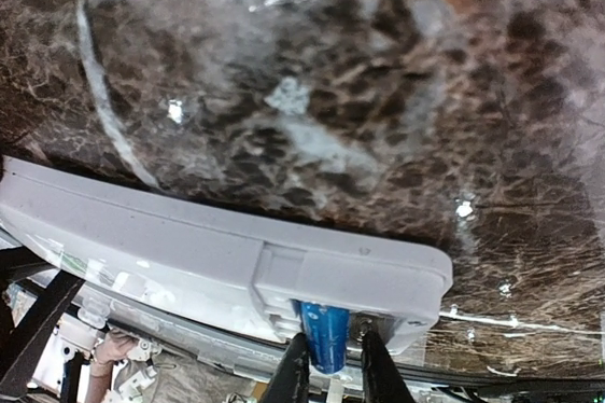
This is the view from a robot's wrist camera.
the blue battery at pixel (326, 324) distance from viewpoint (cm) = 7
